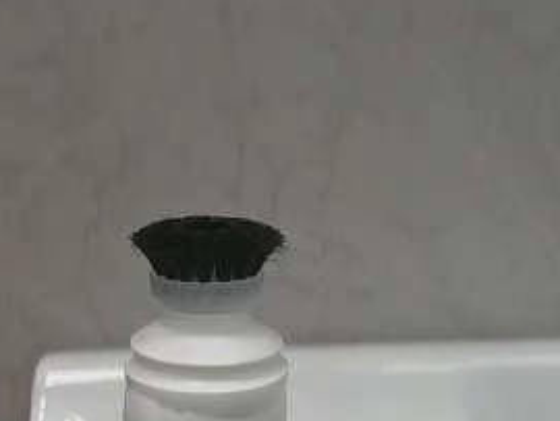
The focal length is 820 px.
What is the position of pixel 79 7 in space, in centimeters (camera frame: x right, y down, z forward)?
(-8.9, -8.9, 36.6)

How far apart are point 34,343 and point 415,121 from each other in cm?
21.4

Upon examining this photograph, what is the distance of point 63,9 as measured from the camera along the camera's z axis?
0.366 metres

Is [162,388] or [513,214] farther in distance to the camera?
[513,214]

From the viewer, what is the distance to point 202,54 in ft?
1.230

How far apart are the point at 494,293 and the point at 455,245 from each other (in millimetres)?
32

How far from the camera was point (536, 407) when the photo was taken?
0.396 metres

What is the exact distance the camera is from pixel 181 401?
179 millimetres

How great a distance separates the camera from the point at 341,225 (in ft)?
1.306

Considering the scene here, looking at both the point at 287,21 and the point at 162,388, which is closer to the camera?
the point at 162,388

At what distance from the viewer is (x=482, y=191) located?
39.9 cm

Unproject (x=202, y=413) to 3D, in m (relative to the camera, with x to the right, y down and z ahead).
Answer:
(-0.017, 0.046, 0.180)

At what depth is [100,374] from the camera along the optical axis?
384mm

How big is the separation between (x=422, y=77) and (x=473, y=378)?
0.463ft

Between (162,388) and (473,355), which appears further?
(473,355)

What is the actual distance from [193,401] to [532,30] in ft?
0.882

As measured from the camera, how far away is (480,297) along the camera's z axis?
0.411 metres

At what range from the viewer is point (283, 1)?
0.372 meters

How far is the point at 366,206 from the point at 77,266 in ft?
0.466

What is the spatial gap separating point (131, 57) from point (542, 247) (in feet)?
0.698

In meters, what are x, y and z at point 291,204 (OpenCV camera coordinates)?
(0.004, -0.002, 0.394)
